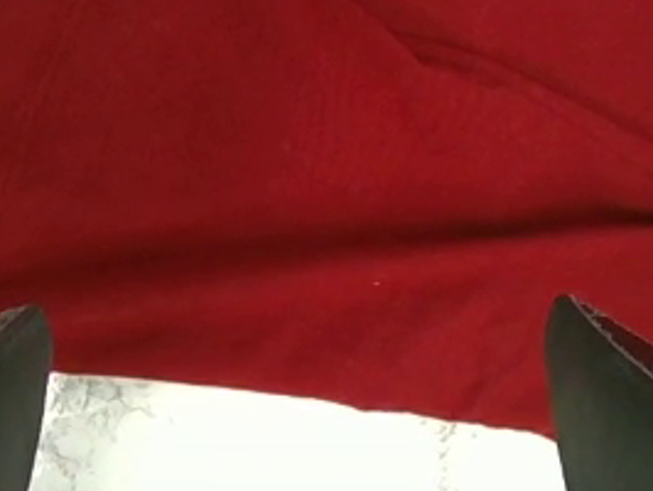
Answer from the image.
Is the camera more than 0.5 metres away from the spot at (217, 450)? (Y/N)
N
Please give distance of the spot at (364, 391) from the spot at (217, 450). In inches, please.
Approx. 2 inches
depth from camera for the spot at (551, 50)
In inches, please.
Approx. 14 inches
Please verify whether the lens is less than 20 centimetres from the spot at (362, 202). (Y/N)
N
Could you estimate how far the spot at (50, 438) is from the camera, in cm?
Approx. 31 centimetres
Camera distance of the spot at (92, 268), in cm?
Approx. 29 centimetres
